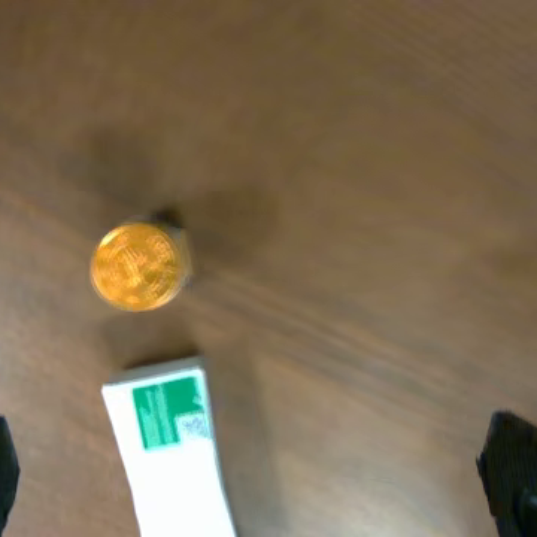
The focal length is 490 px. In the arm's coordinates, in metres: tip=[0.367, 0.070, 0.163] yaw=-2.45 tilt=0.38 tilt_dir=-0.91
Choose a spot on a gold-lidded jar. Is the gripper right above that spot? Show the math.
Gold-lidded jar: pixel (140, 267)
Where the gripper would land: (247, 306)
Offset right in the picture ≈ -0.048 m
Offset up in the picture ≈ 0.025 m
Picture right, in the arm's axes = (cos(yaw), sin(yaw)) = (cos(-2.45), sin(-2.45)) = (-0.770, -0.638)
Picture up, in the arm's axes = (-sin(yaw), cos(yaw)) = (0.638, -0.770)
Move = offset right * picture right + offset up * picture up = -0.048 * (-0.770, -0.638) + 0.025 * (0.638, -0.770) = (0.053, 0.011) m
Target = tip + move = (0.367, 0.070) + (0.053, 0.011) = (0.420, 0.081) m
Distance to move = sqrt(0.053^2 + 0.011^2) = 0.054 m
Lined up (within 0.02 m)? 0.054 >= 0.02, so no
